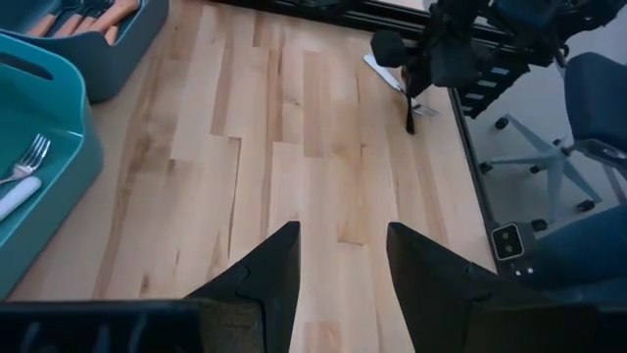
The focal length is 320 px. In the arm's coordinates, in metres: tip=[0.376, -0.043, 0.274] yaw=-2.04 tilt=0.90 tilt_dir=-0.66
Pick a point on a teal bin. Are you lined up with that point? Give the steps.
Teal bin: pixel (44, 107)
Spot straight below the gripper: (267, 322)
Error right in the picture ≈ -0.283 m
Error up in the picture ≈ 0.221 m
Picture right, in the arm's axes = (cos(yaw), sin(yaw)) = (cos(-2.04), sin(-2.04)) = (-0.452, -0.892)
Picture up, in the arm's axes = (-sin(yaw), cos(yaw)) = (0.892, -0.452)
Move = error right · picture right + error up · picture up = -0.283 · (-0.452, -0.892) + 0.221 · (0.892, -0.452) = (0.325, 0.153) m
Goal = tip + move = (0.376, -0.043) + (0.325, 0.153) = (0.701, 0.110) m
Distance to move = √(0.325² + 0.153²) = 0.359 m
Lined up (within 0.02 m)? 0.359 ≥ 0.02, so no
